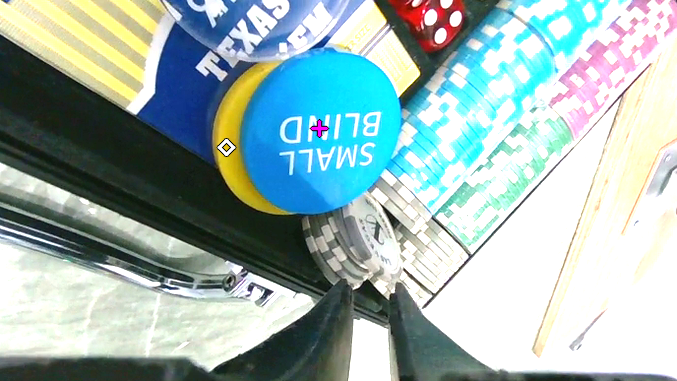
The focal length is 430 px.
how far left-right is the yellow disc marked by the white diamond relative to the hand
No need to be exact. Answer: Left 4 centimetres
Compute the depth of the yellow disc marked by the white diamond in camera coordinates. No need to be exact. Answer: 11 centimetres
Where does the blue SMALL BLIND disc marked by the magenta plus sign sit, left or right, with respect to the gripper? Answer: Left
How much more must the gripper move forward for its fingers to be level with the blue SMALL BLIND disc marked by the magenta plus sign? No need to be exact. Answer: 2 centimetres
